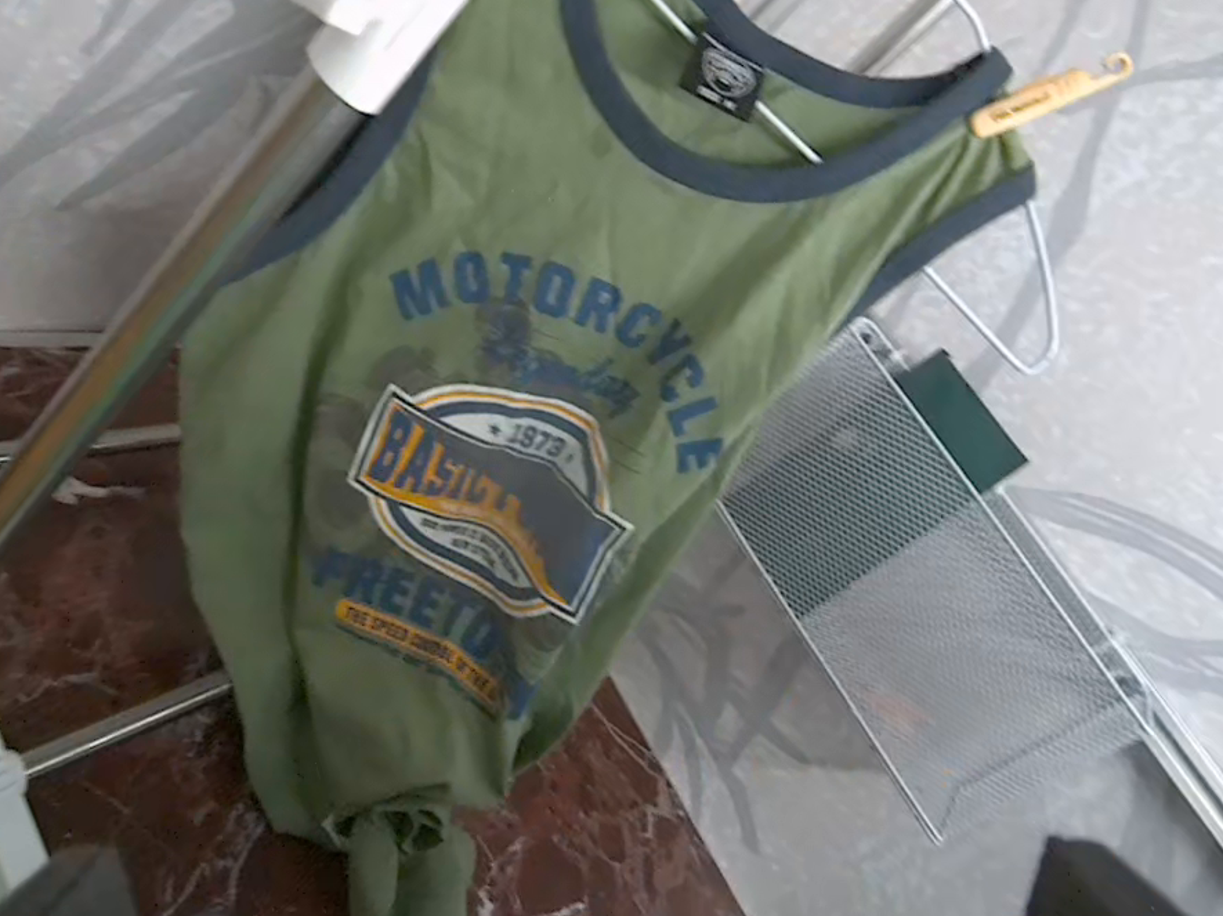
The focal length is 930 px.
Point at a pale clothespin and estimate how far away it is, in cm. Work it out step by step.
Location: (1074, 84)
Edge pixels: (971, 126), (1131, 61)
Apparent size = √((1131 - 971)² + (126 - 61)²) = 173 px
Physical size ≈ 8.7 cm
Distance = focal length × physical size / apparent size = 930 × 8.7 / 173 = 46.8 cm
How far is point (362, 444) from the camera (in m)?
0.535
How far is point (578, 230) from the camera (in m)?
0.487
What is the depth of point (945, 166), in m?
0.471
